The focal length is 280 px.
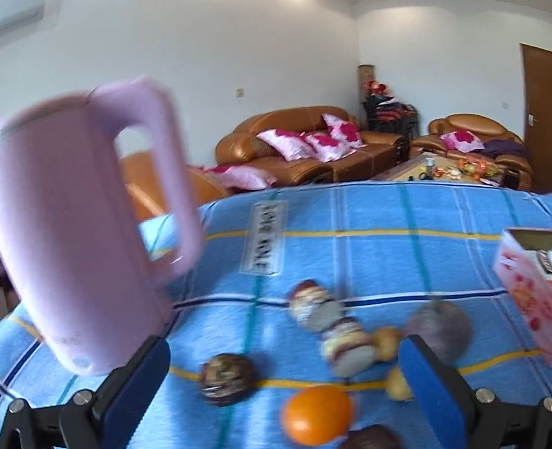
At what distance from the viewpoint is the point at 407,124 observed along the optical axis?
10.884 feet

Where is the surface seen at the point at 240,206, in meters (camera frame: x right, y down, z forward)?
(-0.041, -0.021, 0.321)

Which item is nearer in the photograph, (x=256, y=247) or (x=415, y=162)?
(x=256, y=247)

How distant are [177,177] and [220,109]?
2.426 meters

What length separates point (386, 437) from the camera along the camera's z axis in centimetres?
9.9

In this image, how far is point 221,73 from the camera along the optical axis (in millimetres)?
2247

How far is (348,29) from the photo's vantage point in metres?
3.413

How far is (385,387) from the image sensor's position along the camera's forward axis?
14.5 centimetres

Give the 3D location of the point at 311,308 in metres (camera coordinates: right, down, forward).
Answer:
(0.026, 0.060, 0.190)

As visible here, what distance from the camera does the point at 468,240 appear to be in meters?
0.252

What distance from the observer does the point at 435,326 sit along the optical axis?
0.461ft

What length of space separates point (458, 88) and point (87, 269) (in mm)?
4359

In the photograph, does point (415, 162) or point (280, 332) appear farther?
point (415, 162)

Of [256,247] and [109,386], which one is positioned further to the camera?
[256,247]

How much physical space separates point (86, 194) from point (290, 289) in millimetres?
184

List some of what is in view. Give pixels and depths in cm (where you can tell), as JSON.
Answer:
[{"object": "pink tin", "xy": [525, 292]}, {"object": "blue checked cloth", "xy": [381, 257], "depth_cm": 24.8}, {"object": "dark round fruit", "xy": [228, 378], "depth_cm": 15.0}]

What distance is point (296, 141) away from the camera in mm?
2140

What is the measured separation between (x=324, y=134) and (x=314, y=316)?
268.6 centimetres
